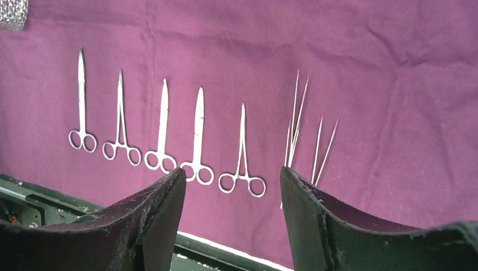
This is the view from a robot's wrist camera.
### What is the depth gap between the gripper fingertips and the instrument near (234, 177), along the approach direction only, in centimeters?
9.2 cm

